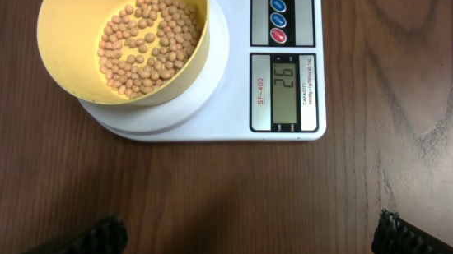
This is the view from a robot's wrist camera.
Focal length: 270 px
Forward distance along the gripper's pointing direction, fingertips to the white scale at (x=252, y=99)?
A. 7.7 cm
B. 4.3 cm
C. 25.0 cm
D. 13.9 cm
D
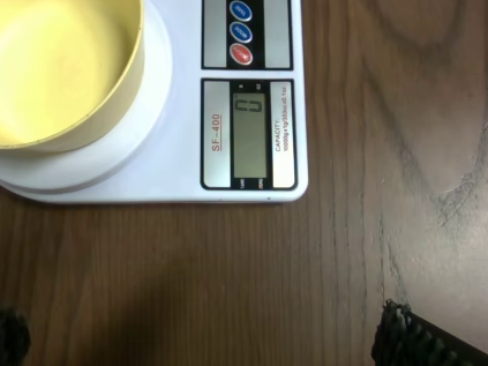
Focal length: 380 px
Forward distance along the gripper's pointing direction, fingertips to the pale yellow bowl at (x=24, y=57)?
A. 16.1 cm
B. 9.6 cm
A
